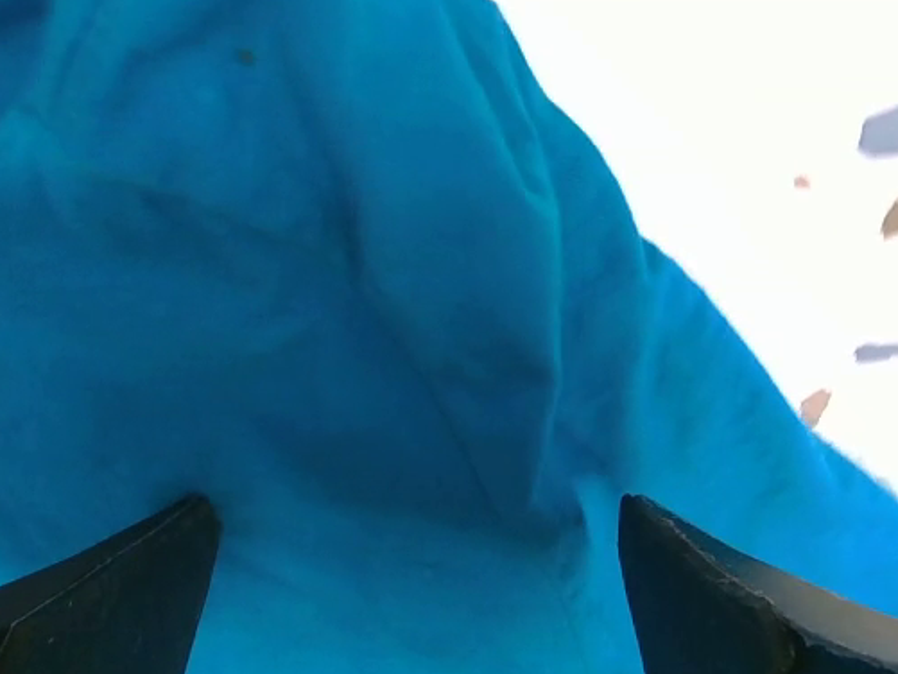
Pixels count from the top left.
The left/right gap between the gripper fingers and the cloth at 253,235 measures 27 millimetres left.
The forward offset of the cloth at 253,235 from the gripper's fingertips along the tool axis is 24 millimetres.
